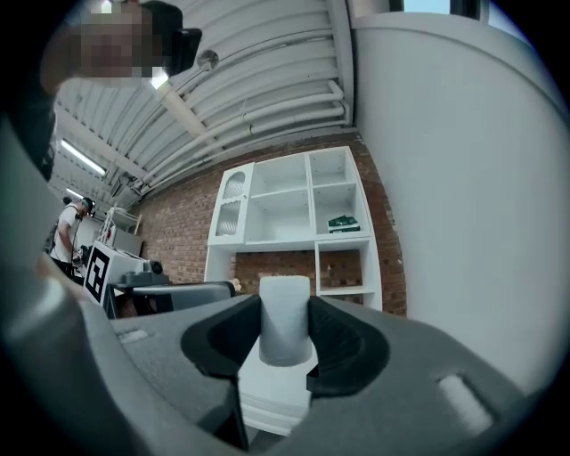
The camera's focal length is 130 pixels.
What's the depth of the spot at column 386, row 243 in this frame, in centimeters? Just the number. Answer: 85.7
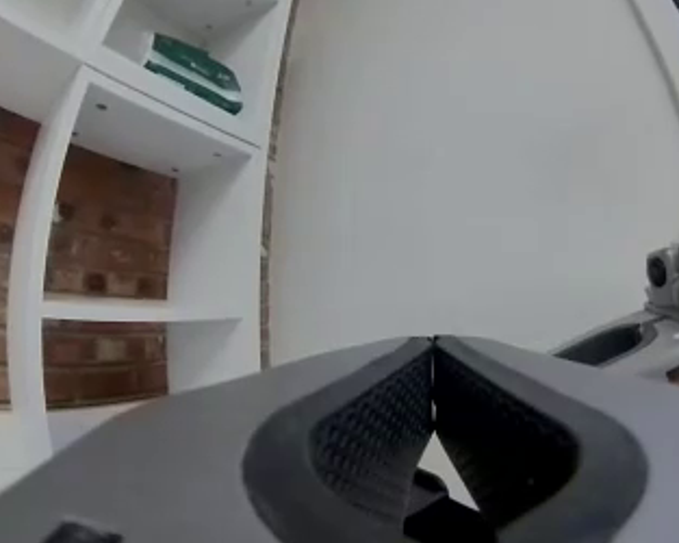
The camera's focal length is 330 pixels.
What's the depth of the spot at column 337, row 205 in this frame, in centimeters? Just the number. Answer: 87.2
